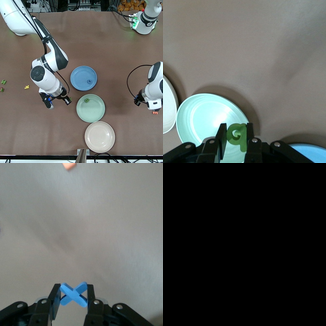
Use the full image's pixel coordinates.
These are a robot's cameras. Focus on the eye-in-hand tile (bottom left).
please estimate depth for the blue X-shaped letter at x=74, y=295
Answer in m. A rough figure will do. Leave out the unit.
0.15
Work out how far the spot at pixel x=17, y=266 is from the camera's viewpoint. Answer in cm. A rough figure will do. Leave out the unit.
27
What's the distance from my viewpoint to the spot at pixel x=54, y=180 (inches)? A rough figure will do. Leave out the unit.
9
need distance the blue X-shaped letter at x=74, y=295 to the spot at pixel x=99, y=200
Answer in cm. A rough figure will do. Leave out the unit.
16
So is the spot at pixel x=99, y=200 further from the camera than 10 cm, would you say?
Yep.
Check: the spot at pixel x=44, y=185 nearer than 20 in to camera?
Yep.
